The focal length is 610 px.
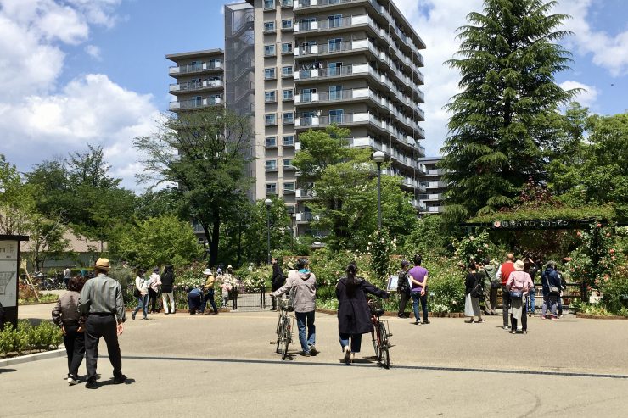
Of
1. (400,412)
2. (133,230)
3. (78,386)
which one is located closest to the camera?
(400,412)

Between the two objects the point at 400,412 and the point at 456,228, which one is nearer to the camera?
the point at 400,412

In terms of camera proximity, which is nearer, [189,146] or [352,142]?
[189,146]

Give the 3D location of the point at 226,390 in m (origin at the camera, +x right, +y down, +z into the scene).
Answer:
(-1.19, 2.46, 8.27)

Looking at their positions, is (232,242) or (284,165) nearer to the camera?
(232,242)

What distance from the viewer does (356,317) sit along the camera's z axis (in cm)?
1002

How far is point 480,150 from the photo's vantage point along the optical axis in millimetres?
35656

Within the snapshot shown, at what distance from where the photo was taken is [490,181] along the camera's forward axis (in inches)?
1377

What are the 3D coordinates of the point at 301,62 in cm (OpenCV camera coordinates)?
(-150, -1785, 7412)

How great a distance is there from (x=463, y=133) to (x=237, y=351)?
1108 inches

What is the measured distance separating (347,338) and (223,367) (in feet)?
7.09

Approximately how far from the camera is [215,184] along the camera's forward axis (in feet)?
175

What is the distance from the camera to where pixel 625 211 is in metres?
33.2

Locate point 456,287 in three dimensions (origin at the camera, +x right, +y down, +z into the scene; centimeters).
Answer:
(434, 239, 1850)

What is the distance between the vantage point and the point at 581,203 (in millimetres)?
33125

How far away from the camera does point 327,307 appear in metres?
21.1

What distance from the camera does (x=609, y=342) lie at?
1256cm

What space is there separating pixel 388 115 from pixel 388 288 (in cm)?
5965

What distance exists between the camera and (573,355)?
1091 centimetres

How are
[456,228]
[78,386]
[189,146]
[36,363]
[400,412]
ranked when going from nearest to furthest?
1. [400,412]
2. [78,386]
3. [36,363]
4. [456,228]
5. [189,146]

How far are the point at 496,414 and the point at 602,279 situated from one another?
527 inches

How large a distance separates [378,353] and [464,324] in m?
6.75

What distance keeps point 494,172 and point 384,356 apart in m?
27.7
